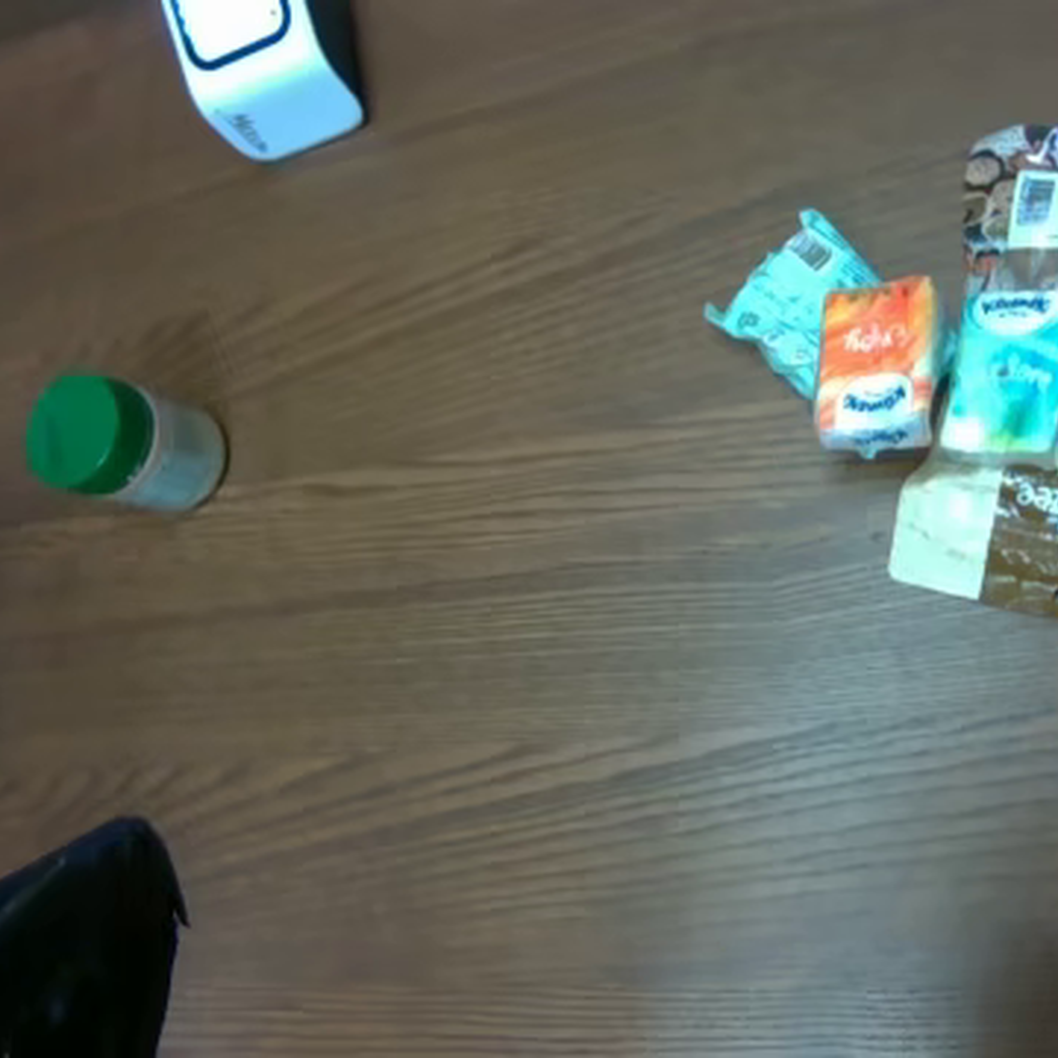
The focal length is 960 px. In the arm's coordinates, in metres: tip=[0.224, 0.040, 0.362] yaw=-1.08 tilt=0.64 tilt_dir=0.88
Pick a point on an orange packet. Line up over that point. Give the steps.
Orange packet: at (877, 365)
Spot straight below the gripper: (886, 717)
Gap right in the picture ~ 0.004 m
Gap up in the picture ~ 0.151 m
Picture right, in the arm's axes = (cos(yaw), sin(yaw)) = (cos(-1.08), sin(-1.08)) = (0.471, -0.882)
Picture up, in the arm's axes = (-sin(yaw), cos(yaw)) = (0.882, 0.471)
Move = gap right * picture right + gap up * picture up = 0.004 * (0.471, -0.882) + 0.151 * (0.882, 0.471) = (0.135, 0.068) m
Goal = tip + move = (0.224, 0.040) + (0.135, 0.068) = (0.359, 0.108) m
Length of the move = sqrt(0.135**2 + 0.068**2) = 0.151 m
Lined up already (within 0.02 m)? 0.151 >= 0.02, so no
